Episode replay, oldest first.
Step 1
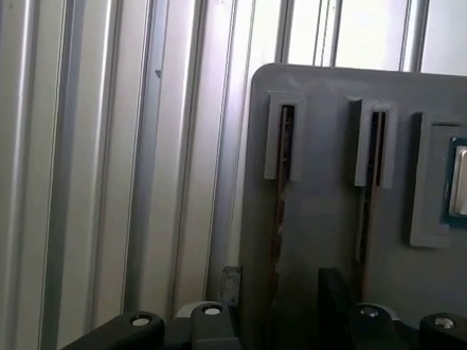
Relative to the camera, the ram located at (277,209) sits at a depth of 18.8 cm.
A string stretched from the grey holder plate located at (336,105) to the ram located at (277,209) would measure 5.3 cm.
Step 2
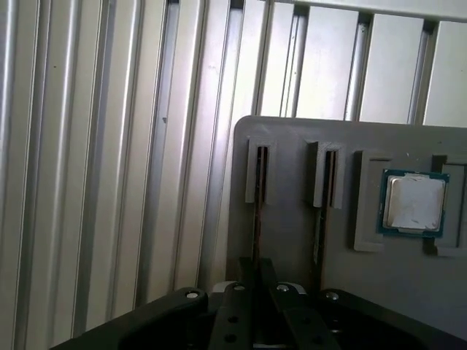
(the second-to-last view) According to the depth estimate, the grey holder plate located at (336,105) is 18.1 cm from the camera.
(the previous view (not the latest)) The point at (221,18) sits 19.0 cm from the camera.
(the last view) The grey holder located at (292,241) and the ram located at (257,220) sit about 2.6 cm from each other.
